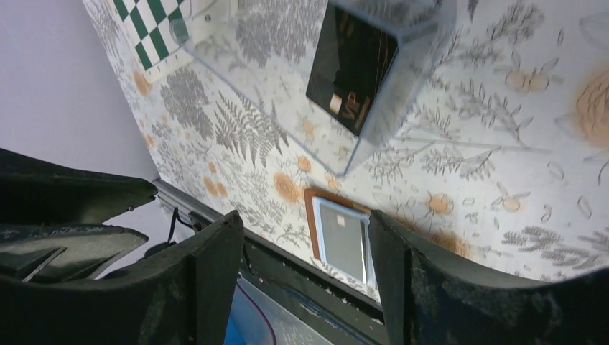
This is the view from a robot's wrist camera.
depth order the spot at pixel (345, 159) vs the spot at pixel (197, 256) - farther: spot at pixel (345, 159)
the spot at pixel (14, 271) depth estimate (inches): 6.0
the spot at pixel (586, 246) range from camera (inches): 6.9
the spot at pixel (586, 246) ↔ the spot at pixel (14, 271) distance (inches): 12.0
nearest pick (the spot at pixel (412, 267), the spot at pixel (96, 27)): spot at pixel (412, 267)
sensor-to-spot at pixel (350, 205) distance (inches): 11.8
